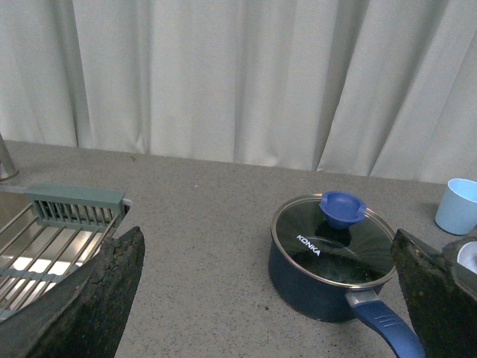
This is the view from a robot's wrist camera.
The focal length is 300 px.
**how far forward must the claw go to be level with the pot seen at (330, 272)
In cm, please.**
16.7 centimeters

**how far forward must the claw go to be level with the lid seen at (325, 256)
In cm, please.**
18.9 centimeters

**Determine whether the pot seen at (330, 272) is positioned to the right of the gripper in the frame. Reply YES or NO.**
YES

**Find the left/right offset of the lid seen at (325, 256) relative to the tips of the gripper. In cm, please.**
9.6 centimeters to the right

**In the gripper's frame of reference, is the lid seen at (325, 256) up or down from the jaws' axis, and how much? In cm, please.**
19.0 centimeters down

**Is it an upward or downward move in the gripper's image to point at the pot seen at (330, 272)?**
down

